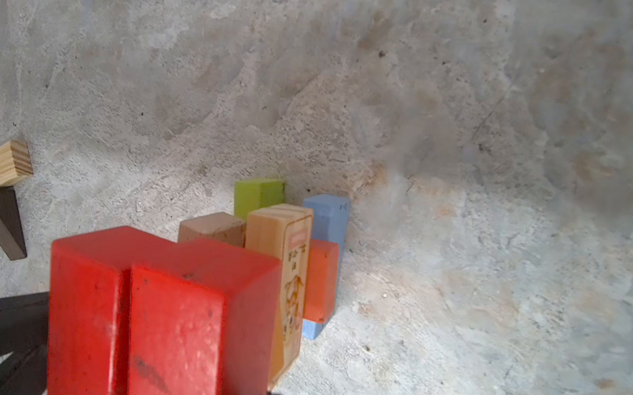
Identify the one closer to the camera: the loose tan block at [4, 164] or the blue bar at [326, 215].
blue bar
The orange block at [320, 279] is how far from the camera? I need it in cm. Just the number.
15.0
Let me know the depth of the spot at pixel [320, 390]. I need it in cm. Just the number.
20.2
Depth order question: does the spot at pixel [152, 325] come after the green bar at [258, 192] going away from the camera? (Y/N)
N
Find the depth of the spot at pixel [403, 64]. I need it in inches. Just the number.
6.9
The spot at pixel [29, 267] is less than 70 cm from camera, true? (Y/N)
Y
